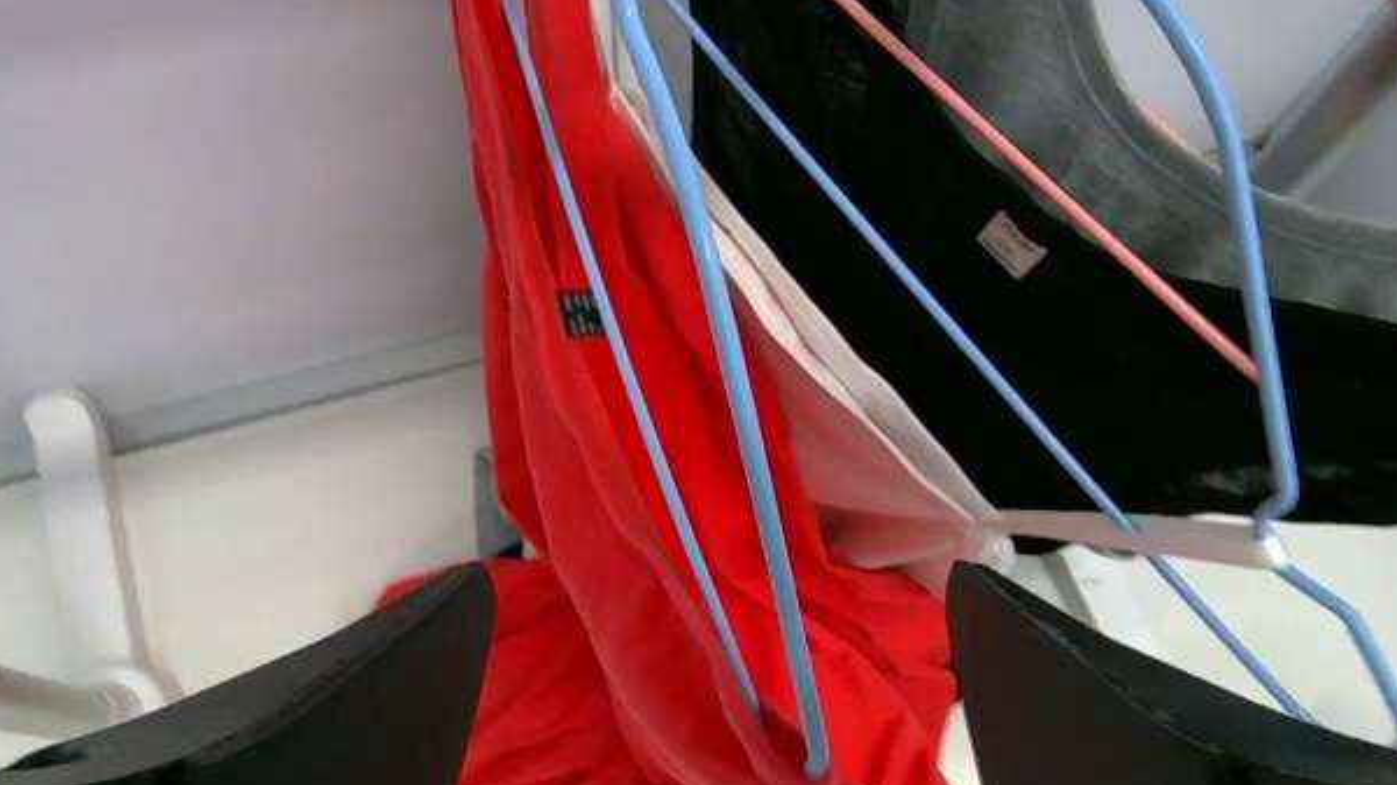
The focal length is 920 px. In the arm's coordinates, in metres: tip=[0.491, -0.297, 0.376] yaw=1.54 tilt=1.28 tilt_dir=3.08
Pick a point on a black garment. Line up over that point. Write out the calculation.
Black garment: at (1149, 406)
Going straight down, the gripper lands at: (690, 664)
Offset right in the image ≈ 0.147 m
Offset up in the image ≈ 0.092 m
Image right, in the arm's axes = (cos(yaw), sin(yaw)) = (cos(1.54), sin(1.54)) = (0.031, 1.000)
Image up, in the arm's axes = (-sin(yaw), cos(yaw)) = (-1.000, 0.031)
Move = offset right · image right + offset up · image up = 0.147 · (0.031, 1.000) + 0.092 · (-1.000, 0.031) = (-0.087, 0.150) m
Target = tip + move = (0.491, -0.297) + (-0.087, 0.150) = (0.404, -0.147) m
Length of the move = √((-0.087)² + 0.150²) = 0.173 m
Lined up to begin with (within 0.02 m)? 0.173 ≥ 0.02, so no
